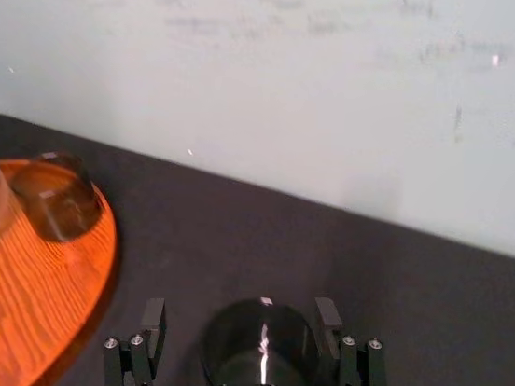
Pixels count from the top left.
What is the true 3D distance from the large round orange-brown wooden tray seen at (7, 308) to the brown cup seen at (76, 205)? about 3.9 inches
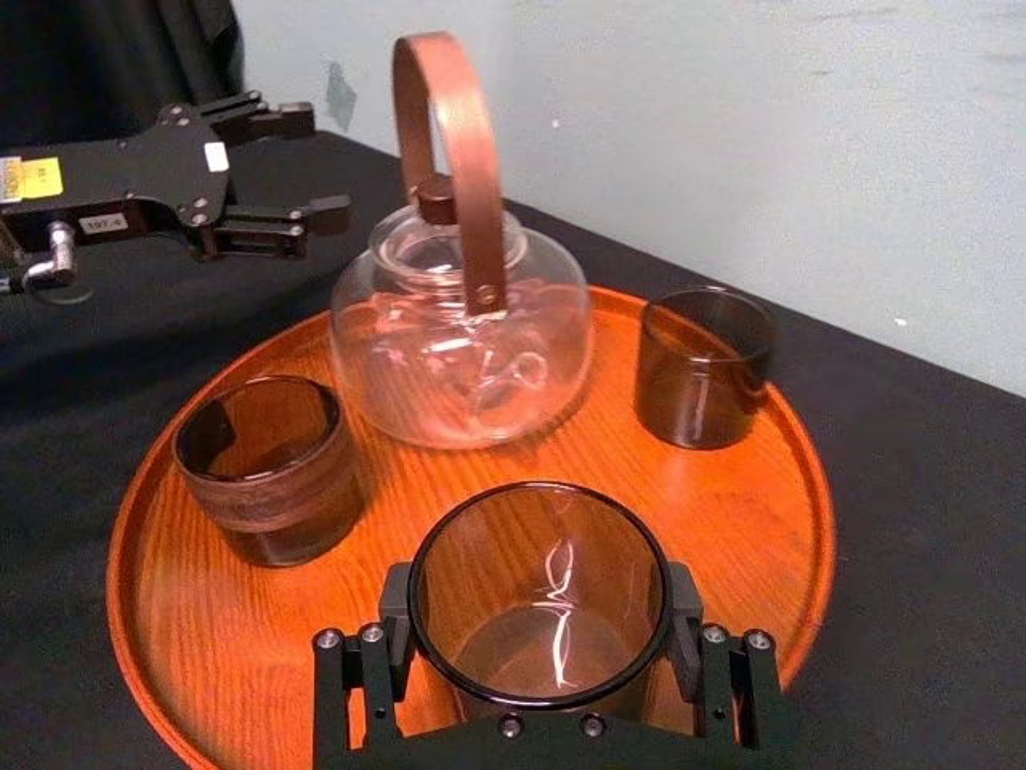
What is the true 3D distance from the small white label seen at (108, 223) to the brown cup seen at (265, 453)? about 5.1 inches
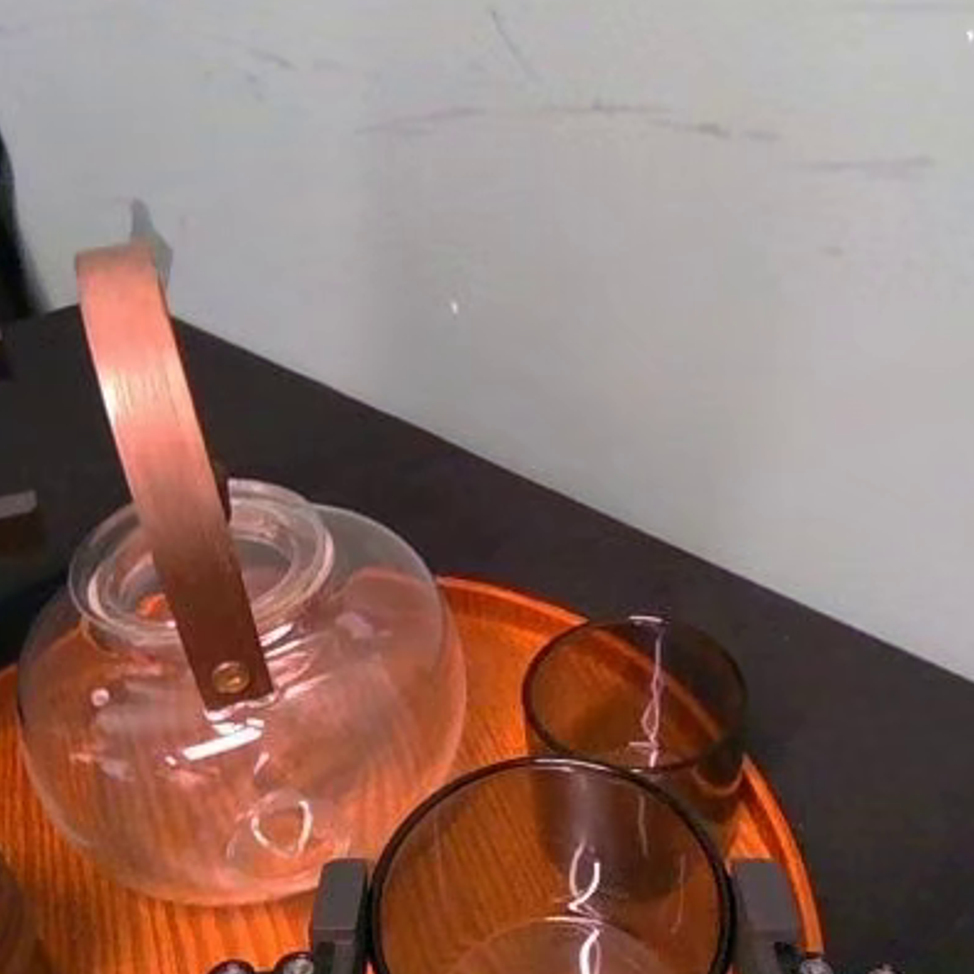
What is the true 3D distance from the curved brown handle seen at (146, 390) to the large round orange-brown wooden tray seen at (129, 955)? about 6.9 inches
